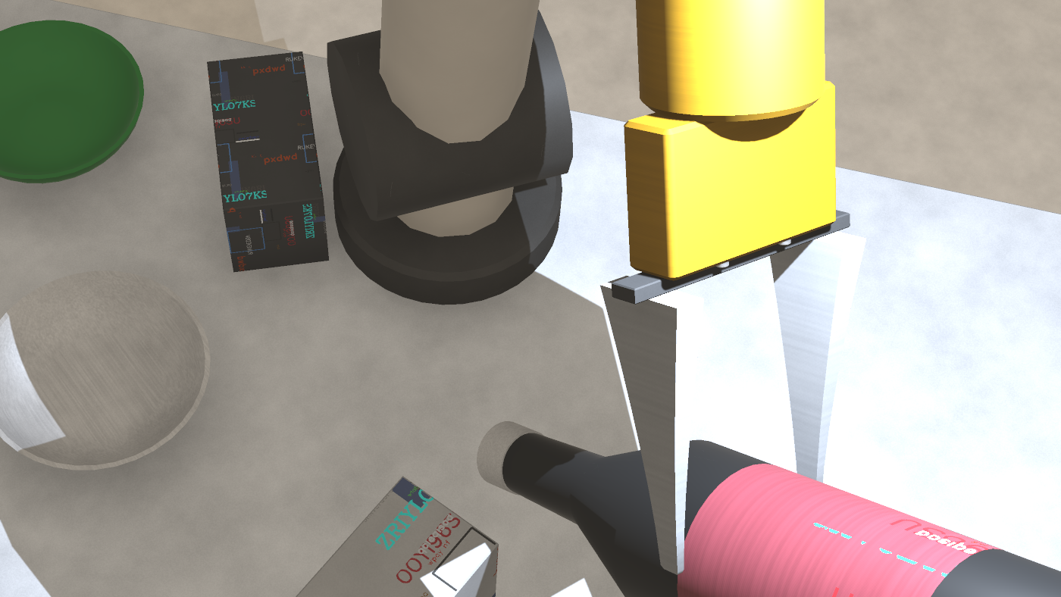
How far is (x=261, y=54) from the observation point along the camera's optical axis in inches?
51.20

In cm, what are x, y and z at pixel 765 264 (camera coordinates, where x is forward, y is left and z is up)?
(122.8, -14.9, 2.2)

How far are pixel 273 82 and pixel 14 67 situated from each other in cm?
19.3

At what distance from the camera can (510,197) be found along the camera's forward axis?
3.930 feet

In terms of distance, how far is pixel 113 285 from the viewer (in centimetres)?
117.6

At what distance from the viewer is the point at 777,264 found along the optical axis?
77.2cm

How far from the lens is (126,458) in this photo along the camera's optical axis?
3.636ft

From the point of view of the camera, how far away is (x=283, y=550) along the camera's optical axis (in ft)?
3.648

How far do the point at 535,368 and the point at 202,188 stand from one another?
0.249 metres

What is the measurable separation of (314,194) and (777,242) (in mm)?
485

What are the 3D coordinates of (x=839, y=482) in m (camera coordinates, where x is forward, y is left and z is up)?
(1.149, -0.183, -0.109)

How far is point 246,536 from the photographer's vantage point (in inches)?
43.92

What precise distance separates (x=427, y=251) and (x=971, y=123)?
50.72 inches

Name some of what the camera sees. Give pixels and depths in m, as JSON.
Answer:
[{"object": "bottle", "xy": [751, 528], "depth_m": 0.731}, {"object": "box", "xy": [267, 161], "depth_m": 1.169}]

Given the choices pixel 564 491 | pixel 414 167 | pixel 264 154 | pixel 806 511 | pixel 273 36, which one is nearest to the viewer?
pixel 806 511

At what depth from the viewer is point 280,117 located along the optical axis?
3.895ft

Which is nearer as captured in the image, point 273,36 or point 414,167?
point 414,167

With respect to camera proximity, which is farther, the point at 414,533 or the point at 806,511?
the point at 414,533
